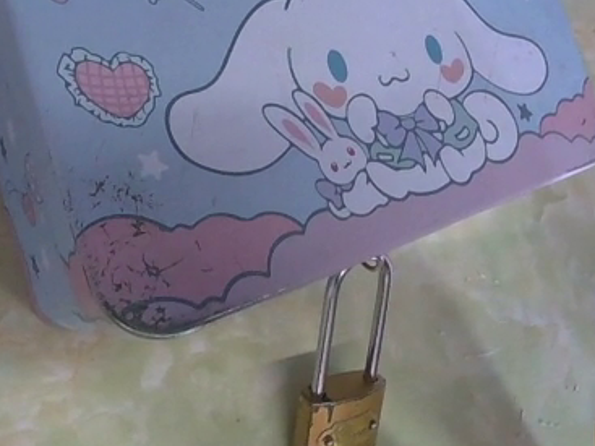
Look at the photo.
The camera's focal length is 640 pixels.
**what depth is the cartoon-printed tin at (x=240, y=39) at**
14.0 centimetres

**What is the direct line distance between the cartoon-printed tin at (x=240, y=39) and the small brass padlock at (x=338, y=422)?**
12.2 centimetres

**What depth does the camera see the small brass padlock at (x=338, y=422) at?**
20.2 centimetres

